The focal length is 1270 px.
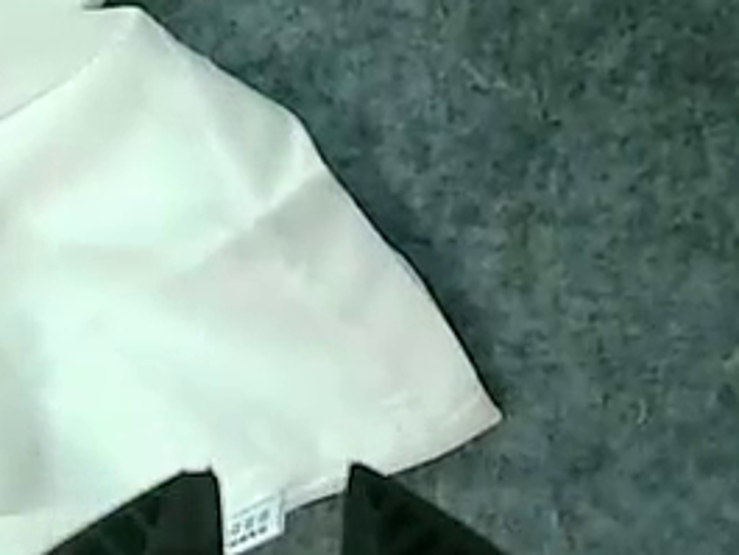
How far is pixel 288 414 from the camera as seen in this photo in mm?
209

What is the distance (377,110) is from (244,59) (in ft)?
0.08

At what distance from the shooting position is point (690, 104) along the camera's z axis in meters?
0.22

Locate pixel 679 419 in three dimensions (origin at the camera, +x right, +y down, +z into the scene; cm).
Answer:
(5.5, 2.6, 23.3)

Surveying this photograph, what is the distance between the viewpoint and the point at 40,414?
20.8 centimetres

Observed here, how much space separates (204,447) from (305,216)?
0.139ft

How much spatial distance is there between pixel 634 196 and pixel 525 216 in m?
0.02

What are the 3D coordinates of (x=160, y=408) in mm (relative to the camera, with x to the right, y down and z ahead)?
(-35, 22, 208)

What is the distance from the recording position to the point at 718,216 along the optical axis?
0.734 feet

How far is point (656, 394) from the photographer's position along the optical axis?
0.23 meters

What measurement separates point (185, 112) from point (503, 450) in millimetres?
85

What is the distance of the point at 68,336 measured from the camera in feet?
0.68

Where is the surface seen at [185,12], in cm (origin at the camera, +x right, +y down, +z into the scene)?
(-3.1, -4.4, 21.0)

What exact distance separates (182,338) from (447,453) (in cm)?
5.4

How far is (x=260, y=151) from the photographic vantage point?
198mm

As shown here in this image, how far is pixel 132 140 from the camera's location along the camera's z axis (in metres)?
0.20

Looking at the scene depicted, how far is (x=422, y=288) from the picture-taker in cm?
20.9

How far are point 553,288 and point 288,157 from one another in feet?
0.18
